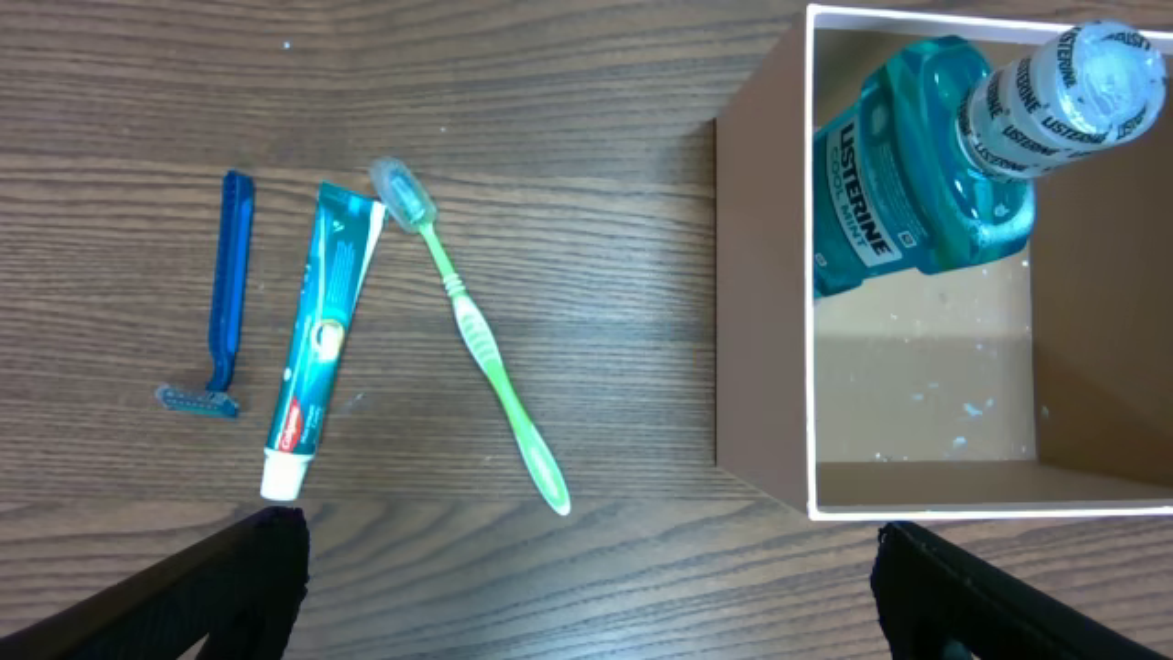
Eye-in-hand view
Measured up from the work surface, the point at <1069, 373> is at 3.5 cm.
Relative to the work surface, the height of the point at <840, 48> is 8.0 cm.
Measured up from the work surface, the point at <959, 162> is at 13.3 cm.
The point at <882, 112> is 11.7 cm above the work surface.
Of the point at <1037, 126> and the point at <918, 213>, the point at <1037, 126> is higher.
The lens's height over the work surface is 29.8 cm.
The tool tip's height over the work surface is 20.2 cm.
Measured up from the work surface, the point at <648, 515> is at 0.0 cm.
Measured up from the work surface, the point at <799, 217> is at 10.2 cm.
